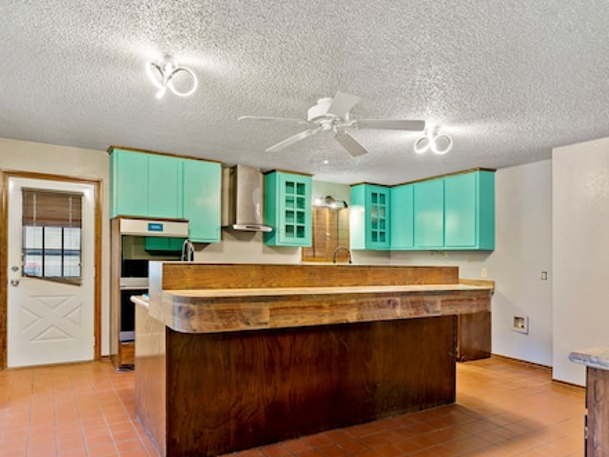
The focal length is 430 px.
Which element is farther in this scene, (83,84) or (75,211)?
(75,211)

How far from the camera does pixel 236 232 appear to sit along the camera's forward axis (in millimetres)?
5558

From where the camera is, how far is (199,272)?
2366 millimetres

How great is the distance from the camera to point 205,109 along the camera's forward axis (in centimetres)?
335

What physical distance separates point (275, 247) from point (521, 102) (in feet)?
11.5

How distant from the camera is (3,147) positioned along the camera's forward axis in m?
4.20

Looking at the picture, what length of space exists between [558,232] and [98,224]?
476 cm

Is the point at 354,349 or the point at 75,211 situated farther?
the point at 75,211

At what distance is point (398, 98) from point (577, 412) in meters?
2.82

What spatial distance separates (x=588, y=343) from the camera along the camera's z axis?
403 centimetres

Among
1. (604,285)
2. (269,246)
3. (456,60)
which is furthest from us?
(269,246)

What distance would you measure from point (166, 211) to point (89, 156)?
1029 mm

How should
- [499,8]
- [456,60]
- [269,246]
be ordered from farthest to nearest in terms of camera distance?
[269,246], [456,60], [499,8]

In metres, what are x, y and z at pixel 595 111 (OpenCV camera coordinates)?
(2.17, -0.87, 3.36)

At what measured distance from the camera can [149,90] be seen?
9.77 ft

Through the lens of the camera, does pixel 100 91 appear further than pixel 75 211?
No

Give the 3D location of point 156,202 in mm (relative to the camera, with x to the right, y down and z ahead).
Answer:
(-1613, -280, 4589)

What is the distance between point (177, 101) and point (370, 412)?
271 centimetres

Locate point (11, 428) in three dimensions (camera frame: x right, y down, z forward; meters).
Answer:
(-2.00, 1.37, 2.76)

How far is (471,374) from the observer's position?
14.9 feet

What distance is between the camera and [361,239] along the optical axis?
21.3 feet

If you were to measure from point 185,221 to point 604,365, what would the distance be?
407 cm

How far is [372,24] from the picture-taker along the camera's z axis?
2.18m
